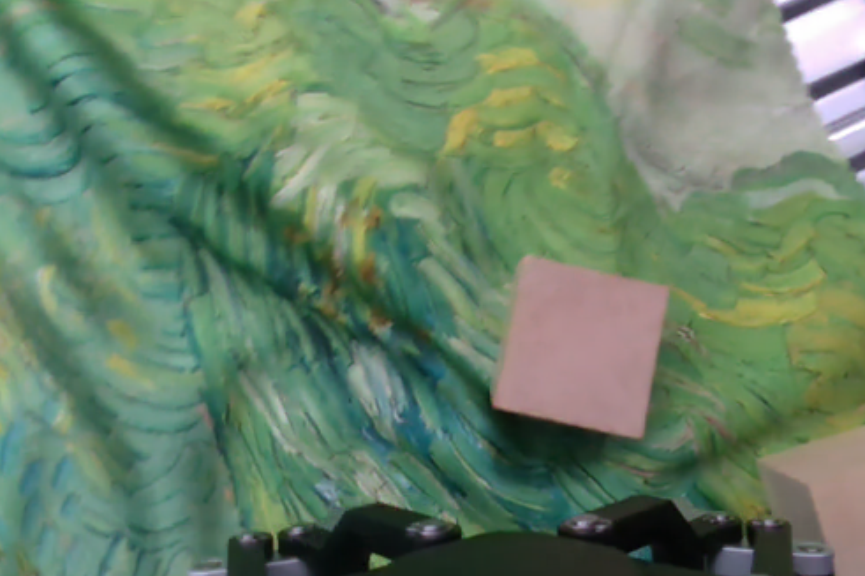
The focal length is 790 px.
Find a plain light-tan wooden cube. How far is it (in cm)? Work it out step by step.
Location: (585, 312)
Edges: (566, 423), (596, 272)
Span in the image = √((596 − 566)² + (423 − 272)²) = 154 px
Real span ≈ 5.7 cm
Distance from the camera = focal length × real span / span in the image = 790 × 5.7 / 154 = 29.2 cm
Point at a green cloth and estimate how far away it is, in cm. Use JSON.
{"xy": [277, 157], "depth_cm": 34.9}
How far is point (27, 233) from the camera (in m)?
0.34
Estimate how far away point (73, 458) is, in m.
0.34
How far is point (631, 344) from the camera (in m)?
0.30
